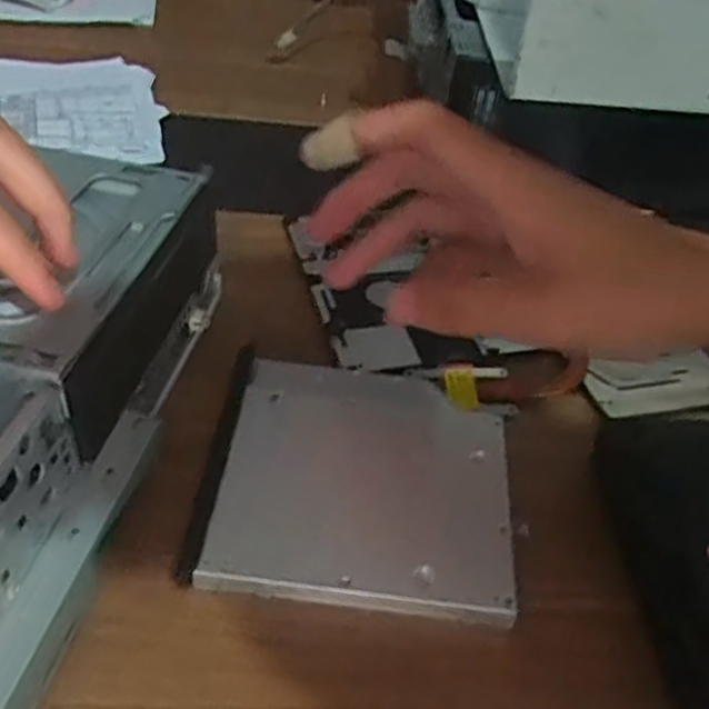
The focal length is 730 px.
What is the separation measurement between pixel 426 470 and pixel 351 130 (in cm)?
15.5

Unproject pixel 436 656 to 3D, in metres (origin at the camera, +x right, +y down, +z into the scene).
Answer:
(0.031, 0.114, 0.278)

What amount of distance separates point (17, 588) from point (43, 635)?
21 mm

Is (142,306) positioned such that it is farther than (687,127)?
No

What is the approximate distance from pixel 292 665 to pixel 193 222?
213 millimetres

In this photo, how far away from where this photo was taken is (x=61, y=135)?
52.8 centimetres

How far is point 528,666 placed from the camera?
278 millimetres

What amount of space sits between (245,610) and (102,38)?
25.90 inches

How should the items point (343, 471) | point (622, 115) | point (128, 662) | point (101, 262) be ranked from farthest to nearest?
point (622, 115) > point (343, 471) > point (101, 262) > point (128, 662)

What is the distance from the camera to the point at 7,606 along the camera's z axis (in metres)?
0.241

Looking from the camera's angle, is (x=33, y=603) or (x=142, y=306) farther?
(x=142, y=306)

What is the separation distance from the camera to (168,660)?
0.880 feet

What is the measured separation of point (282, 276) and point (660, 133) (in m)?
0.256

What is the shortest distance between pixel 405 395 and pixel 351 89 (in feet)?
1.424

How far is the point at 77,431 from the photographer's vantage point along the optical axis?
0.268 m

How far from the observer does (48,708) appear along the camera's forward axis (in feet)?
0.824

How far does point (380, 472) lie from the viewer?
33.4 cm

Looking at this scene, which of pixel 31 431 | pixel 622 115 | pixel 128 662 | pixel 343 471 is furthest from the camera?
pixel 622 115

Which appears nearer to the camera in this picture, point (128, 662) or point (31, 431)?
point (31, 431)

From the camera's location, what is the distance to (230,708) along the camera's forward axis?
0.257 meters

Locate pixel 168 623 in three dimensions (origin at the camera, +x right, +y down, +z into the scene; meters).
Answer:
(-0.071, 0.103, 0.279)

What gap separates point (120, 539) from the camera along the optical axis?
0.994 feet

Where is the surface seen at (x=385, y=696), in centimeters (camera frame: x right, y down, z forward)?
(1.1, 12.3, 26.4)
